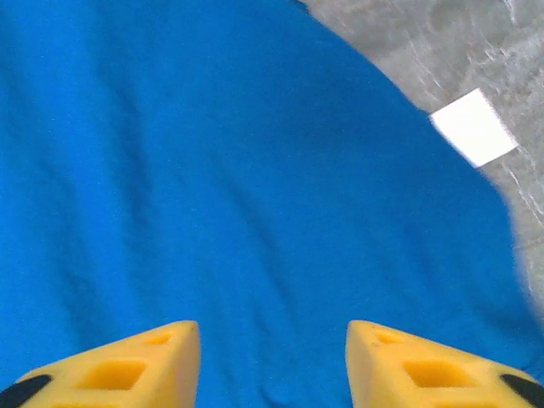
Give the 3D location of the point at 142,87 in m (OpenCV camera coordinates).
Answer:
(-0.068, -0.061, 0.184)

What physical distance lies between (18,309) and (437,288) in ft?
0.787

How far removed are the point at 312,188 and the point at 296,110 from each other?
0.038 m

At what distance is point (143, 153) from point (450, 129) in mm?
152

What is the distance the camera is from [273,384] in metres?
0.184

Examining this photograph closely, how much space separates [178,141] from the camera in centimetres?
18.3

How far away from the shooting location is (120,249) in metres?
0.193

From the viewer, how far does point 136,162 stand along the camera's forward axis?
188 mm

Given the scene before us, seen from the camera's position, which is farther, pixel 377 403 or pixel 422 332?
pixel 422 332

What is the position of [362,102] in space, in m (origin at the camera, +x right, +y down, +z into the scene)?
(0.042, -0.047, 0.163)

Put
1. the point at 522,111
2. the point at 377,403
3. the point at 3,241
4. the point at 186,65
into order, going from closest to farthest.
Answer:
1. the point at 377,403
2. the point at 522,111
3. the point at 186,65
4. the point at 3,241

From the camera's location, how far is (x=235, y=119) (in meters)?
0.176

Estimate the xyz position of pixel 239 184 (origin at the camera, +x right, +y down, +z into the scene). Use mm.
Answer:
(-16, -10, 179)

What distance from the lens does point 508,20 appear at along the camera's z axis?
0.487ft

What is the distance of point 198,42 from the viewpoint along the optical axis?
17.6cm

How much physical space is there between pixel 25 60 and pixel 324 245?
0.193 metres

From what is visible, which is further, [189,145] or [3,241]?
[3,241]

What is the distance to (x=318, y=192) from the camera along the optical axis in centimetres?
17.1

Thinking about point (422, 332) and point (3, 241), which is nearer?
point (422, 332)

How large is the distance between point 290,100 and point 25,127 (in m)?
0.153

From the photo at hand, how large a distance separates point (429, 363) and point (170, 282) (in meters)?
0.147

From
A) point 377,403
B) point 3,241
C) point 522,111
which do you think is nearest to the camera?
point 377,403

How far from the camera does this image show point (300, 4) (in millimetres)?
164
